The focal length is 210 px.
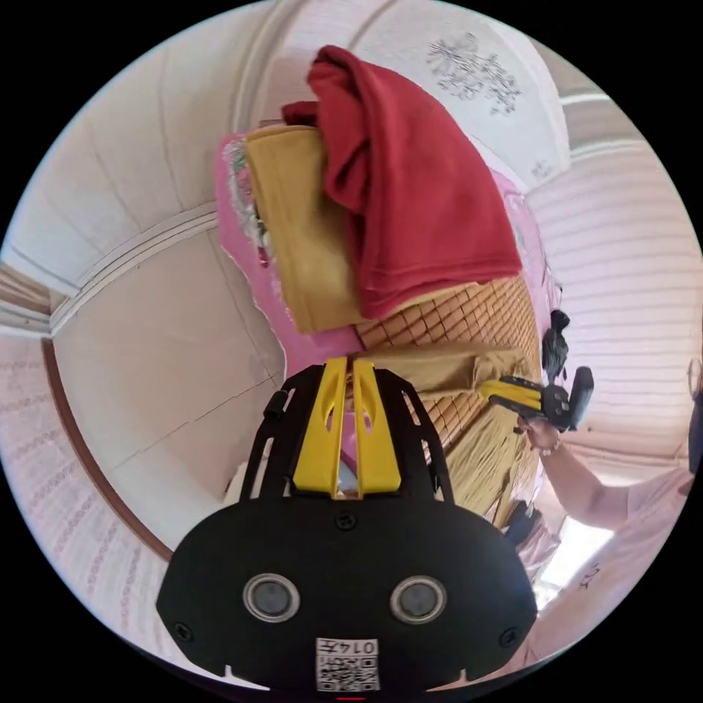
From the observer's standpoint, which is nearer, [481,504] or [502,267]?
[502,267]

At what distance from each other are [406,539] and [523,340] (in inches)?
32.26

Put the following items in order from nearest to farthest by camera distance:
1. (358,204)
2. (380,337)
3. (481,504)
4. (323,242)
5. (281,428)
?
(281,428), (358,204), (323,242), (380,337), (481,504)

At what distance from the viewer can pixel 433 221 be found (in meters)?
0.144

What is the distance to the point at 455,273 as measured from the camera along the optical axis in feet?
0.598

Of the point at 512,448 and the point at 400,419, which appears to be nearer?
the point at 400,419

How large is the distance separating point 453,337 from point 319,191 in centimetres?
31.1

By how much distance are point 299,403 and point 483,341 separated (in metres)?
0.446

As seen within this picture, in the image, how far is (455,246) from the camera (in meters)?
0.166

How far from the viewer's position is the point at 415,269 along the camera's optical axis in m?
0.158

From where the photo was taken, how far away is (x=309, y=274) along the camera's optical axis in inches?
6.95

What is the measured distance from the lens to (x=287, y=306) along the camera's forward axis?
0.660ft

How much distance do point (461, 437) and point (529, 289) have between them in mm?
794

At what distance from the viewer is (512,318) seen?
1.707 feet

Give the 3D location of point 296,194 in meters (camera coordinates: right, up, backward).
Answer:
(-0.045, 0.131, -0.131)

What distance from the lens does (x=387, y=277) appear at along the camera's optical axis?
0.147 metres

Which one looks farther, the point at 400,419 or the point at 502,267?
the point at 502,267

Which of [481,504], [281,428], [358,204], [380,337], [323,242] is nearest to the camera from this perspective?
[281,428]

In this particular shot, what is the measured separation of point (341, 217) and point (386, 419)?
16.0 centimetres

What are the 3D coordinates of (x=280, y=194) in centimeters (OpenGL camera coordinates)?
(-5.8, 13.2, -12.9)

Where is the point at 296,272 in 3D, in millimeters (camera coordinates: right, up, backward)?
(-51, 77, -172)

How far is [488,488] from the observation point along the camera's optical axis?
1.522 ft

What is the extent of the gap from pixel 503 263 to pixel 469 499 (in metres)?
0.533
